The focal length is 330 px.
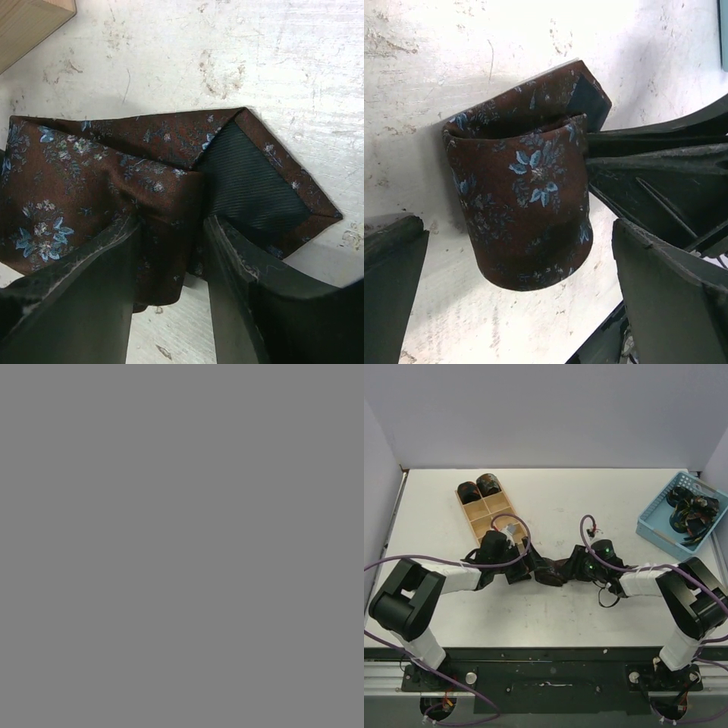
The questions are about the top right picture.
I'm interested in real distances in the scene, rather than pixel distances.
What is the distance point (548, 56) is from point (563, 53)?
1.5cm

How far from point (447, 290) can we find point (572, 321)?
17.9cm

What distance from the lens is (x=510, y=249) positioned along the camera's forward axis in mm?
146

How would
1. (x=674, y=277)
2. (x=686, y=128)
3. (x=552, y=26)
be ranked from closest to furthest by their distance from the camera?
(x=674, y=277), (x=552, y=26), (x=686, y=128)

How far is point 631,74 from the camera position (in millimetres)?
277

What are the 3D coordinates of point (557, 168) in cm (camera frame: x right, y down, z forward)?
(0.5, -0.6, 14.2)

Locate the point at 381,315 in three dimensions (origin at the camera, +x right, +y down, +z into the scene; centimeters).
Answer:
(-5.3, 4.3, 10.2)

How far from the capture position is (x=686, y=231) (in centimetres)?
19.7

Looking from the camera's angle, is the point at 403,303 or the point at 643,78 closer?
the point at 403,303

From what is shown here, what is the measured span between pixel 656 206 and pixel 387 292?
5.93 inches

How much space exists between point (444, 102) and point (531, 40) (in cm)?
6.4

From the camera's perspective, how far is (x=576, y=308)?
1.045 feet

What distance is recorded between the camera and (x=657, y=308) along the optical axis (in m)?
0.097

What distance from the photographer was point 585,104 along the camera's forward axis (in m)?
0.225

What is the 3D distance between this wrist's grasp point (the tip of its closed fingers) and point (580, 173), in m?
0.038

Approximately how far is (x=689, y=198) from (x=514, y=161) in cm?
11.4

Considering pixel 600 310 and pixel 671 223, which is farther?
pixel 600 310

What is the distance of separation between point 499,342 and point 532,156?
160mm

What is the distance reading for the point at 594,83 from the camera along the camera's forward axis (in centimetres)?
22.6

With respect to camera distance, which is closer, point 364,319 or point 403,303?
point 364,319

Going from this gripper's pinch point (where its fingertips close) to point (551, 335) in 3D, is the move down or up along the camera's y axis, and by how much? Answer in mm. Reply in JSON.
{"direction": "down", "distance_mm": 119}

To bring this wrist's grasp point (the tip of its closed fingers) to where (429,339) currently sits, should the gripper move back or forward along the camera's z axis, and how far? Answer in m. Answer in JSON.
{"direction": "forward", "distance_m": 0.027}

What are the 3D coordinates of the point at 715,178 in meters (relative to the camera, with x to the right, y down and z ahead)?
(0.092, -0.002, 0.184)

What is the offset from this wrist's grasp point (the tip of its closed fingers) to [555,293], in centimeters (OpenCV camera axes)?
(2.1, 7.5, 12.7)

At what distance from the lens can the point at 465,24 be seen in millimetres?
142

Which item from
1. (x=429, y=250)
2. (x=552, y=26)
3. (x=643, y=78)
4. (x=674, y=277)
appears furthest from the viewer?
(x=643, y=78)

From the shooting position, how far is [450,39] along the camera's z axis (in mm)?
138
